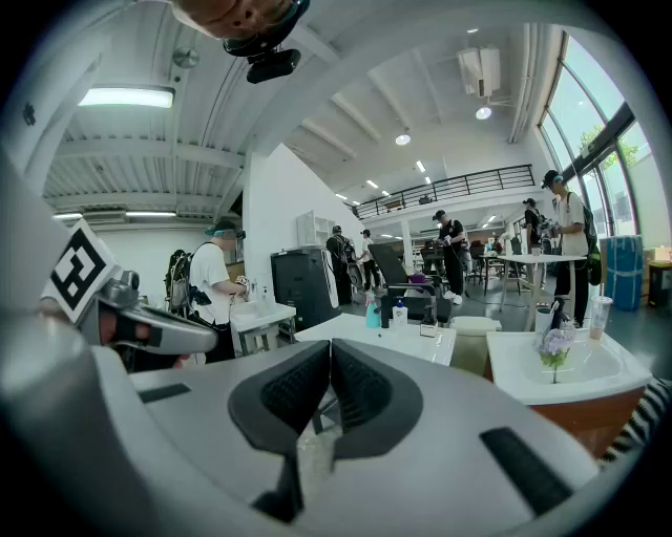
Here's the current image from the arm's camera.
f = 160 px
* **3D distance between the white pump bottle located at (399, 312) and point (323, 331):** 42 centimeters
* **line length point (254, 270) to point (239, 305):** 43 centimeters
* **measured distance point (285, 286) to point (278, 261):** 31 centimeters
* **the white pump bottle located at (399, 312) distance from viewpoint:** 75 centimeters
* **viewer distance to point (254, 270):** 171 centimeters
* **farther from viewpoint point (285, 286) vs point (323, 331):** point (285, 286)
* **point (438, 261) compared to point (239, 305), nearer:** point (239, 305)
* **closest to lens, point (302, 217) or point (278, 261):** point (278, 261)
